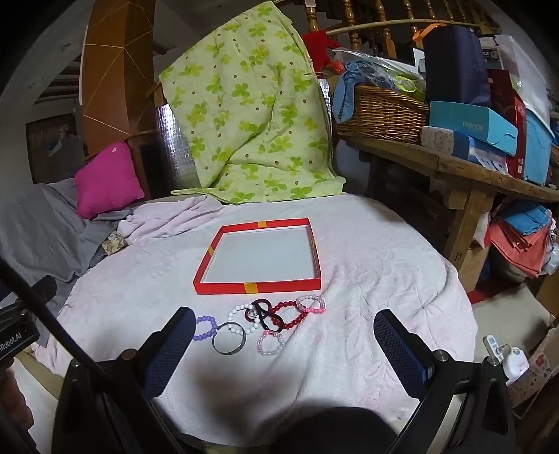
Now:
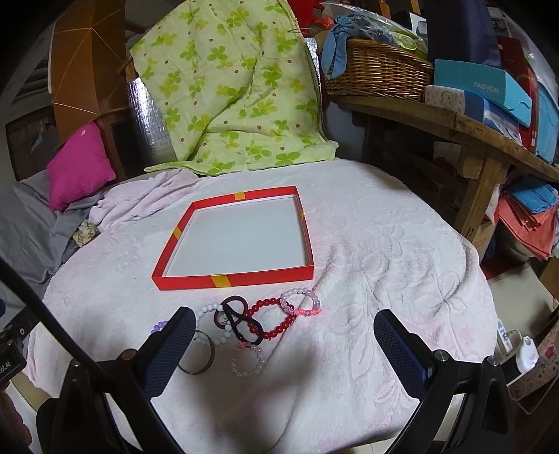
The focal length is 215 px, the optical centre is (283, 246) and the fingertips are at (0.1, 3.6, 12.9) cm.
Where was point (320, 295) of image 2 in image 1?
[325, 300]
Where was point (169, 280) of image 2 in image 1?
[207, 285]
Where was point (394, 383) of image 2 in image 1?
[381, 365]
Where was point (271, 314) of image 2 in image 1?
[289, 312]
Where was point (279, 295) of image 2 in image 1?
[295, 299]
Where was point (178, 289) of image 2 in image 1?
[214, 292]
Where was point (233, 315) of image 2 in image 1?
[261, 311]
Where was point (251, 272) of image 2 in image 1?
[275, 282]
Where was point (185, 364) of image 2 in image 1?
[220, 347]
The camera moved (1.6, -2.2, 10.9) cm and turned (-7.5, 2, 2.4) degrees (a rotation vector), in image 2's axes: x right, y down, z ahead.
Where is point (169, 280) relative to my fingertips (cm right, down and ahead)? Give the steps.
Match in image 1: (207, 285)
Lens distortion: too large to triangulate
Estimated depth ~ 30.6 cm
Right of the camera ~ -18.2 cm
Down from the camera ~ 5.4 cm
Offset = (right, down, depth) - fingertips = (-18.2, 5.4, 30.6) - (0.1, 3.6, 12.9) = (-18.3, 1.8, 17.7) cm
Between the fingers? no
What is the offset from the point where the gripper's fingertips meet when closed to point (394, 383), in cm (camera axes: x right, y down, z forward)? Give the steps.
Match in image 1: (381, 365)
Lens distortion: too large to triangulate
Estimated depth ~ 18.7 cm
Right of the camera ~ 13.0 cm
Down from the camera ~ 16.0 cm
Offset = (right, down, depth) - fingertips = (13.0, 16.0, 18.7) - (0.1, 3.6, 12.9) = (12.9, 12.4, 5.8) cm
Between the fingers? no
